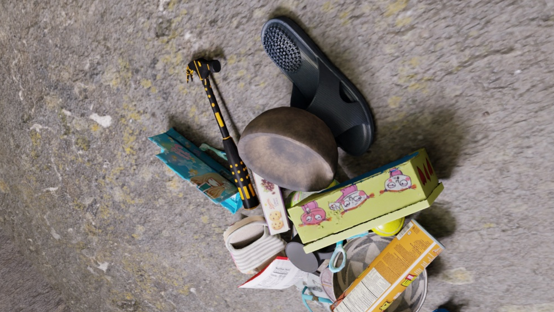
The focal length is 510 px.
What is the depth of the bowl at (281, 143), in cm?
82.0
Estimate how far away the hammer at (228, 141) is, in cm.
102.5
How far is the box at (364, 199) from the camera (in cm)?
81.2
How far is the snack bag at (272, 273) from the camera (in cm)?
112.7
